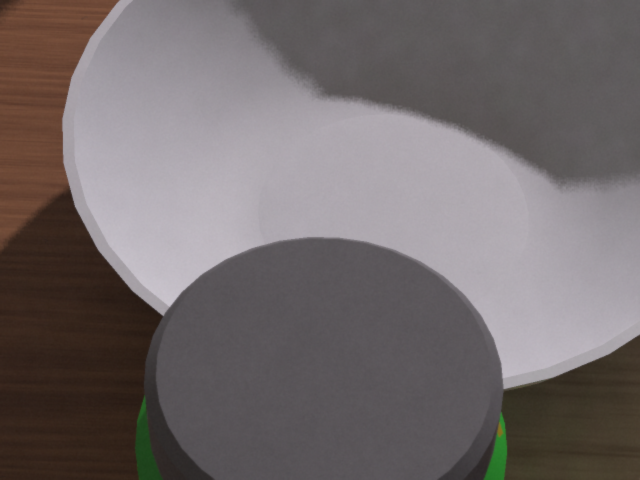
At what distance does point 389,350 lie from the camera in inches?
10.66

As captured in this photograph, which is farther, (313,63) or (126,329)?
(313,63)

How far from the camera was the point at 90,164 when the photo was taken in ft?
1.469

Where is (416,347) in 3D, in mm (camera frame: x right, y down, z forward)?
(16, 17, 271)

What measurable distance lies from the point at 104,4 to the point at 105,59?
79mm

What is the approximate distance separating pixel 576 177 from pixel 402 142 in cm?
5.3

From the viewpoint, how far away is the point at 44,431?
1.437ft

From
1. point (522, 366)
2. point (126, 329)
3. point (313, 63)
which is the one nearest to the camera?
point (522, 366)

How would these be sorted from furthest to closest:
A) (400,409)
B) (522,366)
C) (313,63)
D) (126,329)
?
(313,63)
(126,329)
(522,366)
(400,409)

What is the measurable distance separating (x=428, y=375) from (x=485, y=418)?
1.2 centimetres

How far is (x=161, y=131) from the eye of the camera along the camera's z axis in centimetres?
48.1

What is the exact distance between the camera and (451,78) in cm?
51.2

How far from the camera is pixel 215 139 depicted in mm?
492

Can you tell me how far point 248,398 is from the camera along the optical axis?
0.264 m

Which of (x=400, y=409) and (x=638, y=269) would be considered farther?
(x=638, y=269)

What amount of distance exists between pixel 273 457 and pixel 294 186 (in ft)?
0.772

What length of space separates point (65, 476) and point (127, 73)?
0.389ft

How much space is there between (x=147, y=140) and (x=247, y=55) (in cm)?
4.8

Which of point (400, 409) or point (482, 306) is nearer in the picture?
point (400, 409)

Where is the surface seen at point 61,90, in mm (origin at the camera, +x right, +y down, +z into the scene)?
(-80, -46, 518)

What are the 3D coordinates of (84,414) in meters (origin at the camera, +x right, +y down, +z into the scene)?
(-0.062, 0.046, 0.442)

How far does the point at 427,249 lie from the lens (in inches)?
18.63

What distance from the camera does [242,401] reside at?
26.4 centimetres
